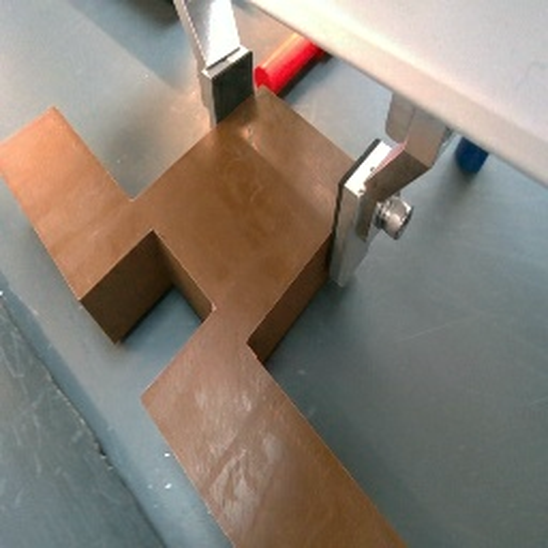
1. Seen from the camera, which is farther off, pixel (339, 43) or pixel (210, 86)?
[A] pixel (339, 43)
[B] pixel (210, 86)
B
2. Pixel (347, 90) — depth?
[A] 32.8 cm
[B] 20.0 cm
B
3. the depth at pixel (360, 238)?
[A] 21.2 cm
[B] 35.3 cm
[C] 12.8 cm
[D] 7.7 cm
C
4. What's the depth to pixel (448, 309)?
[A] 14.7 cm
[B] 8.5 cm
A
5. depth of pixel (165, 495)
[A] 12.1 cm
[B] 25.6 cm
A
